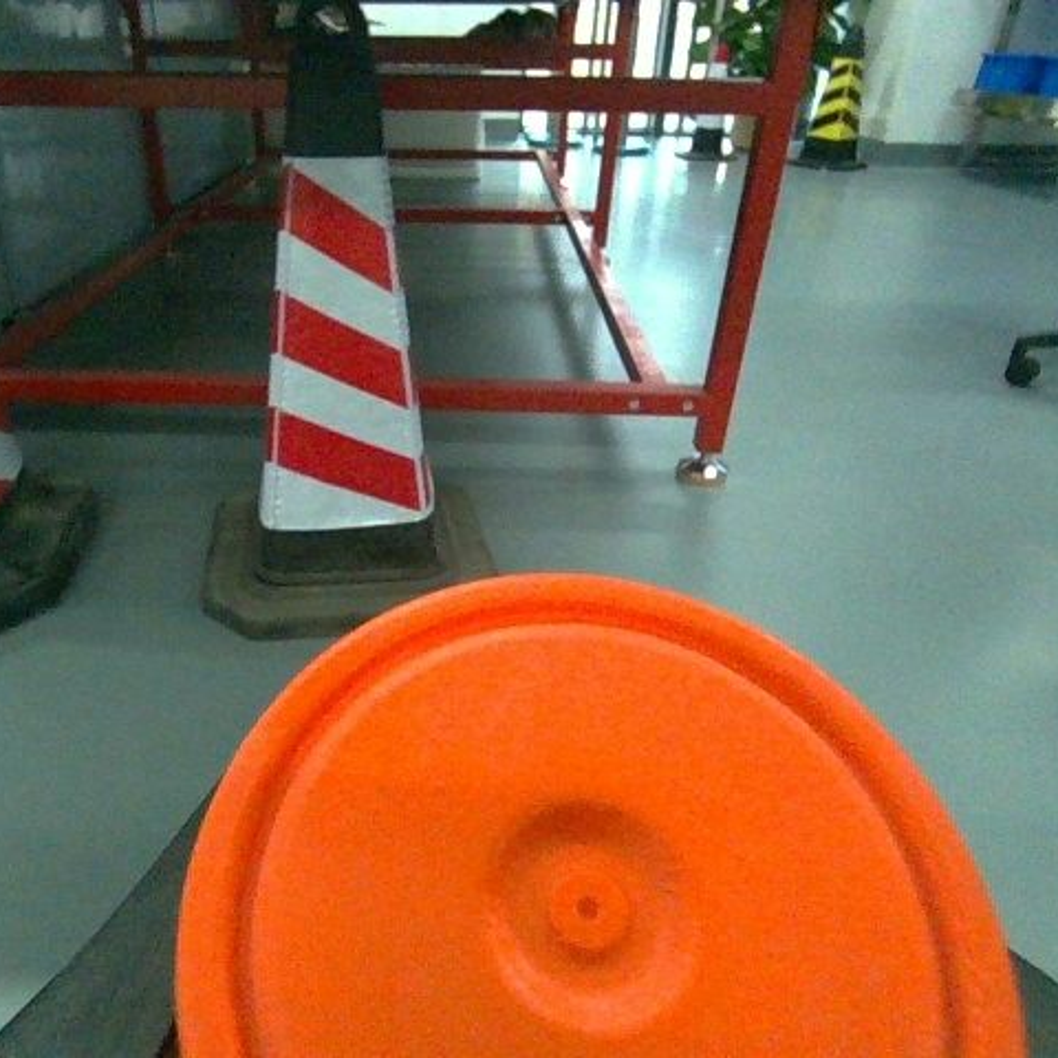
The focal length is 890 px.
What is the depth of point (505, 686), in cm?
6.8
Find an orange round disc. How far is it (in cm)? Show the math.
Pixel: (587, 838)
Edge pixels: (208, 815), (948, 815)
Size in the image = 948 − 208 = 740 px
Physical size ≈ 5.5 cm
Depth = focal length × physical size / size in the image = 890 × 5.5 / 740 = 6.6 cm
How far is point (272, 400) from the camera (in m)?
1.003
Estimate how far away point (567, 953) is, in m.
0.070
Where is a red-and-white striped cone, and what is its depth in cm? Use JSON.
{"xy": [342, 351], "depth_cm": 98.4}
